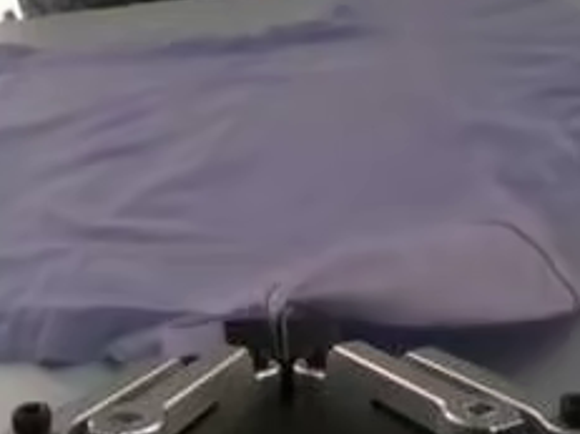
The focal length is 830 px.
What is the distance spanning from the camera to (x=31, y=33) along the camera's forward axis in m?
0.824

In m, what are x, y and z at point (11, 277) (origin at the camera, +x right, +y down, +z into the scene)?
(-0.146, 0.031, 0.434)

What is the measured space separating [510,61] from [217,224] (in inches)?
9.35

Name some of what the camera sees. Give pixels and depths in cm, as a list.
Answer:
- cloth (274, 159): 49.6 cm

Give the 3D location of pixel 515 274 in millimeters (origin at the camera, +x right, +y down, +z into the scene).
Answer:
(90, 23, 340)

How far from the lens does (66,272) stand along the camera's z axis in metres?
0.430

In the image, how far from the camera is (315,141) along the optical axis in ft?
1.656

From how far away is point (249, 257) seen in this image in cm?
41.2

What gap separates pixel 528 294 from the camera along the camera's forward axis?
334 mm

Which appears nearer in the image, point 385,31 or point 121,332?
point 121,332

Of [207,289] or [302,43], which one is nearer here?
[207,289]

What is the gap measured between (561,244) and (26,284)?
26.0 centimetres

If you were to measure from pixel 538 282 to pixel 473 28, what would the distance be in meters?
0.314

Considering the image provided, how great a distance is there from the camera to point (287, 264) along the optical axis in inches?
15.63

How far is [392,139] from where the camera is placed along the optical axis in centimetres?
48.8

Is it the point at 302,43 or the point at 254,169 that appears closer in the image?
the point at 254,169

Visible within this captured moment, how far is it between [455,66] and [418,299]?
0.898 feet

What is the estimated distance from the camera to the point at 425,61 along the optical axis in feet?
1.883
